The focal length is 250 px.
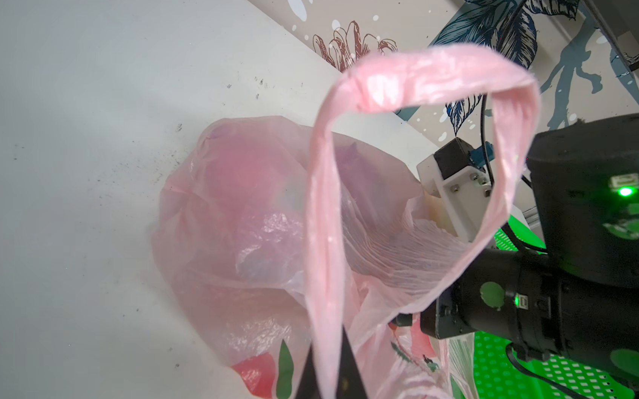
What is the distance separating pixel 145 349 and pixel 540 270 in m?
0.257

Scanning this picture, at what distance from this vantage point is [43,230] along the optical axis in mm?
178

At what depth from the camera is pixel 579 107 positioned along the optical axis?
1.950 ft

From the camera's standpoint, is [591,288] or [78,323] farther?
[78,323]

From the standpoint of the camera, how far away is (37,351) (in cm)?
15.3

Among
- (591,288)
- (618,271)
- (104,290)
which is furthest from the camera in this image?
(104,290)

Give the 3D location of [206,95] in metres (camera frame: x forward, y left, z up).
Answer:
(0.319, 0.141, 0.122)

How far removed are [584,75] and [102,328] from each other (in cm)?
89.9

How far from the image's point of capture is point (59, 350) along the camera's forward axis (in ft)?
0.517

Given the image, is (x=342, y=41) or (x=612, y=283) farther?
(x=342, y=41)

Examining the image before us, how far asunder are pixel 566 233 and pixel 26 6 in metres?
0.465

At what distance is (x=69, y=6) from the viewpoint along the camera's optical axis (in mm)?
275

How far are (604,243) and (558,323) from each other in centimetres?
5.8

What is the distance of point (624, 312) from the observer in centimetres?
11.9

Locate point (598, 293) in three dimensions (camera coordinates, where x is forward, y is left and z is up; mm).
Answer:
(126, -142, -45)

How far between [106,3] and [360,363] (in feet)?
1.476

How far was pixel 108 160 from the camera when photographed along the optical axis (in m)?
0.222

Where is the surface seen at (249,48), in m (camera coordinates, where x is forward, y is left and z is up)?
(0.422, 0.117, 0.238)

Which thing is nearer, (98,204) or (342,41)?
(98,204)

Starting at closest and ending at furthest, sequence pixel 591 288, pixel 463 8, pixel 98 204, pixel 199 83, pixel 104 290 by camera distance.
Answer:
pixel 591 288
pixel 104 290
pixel 98 204
pixel 199 83
pixel 463 8

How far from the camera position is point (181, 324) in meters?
0.194

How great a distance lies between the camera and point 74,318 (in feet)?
0.548

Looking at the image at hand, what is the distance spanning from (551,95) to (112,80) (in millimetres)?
844
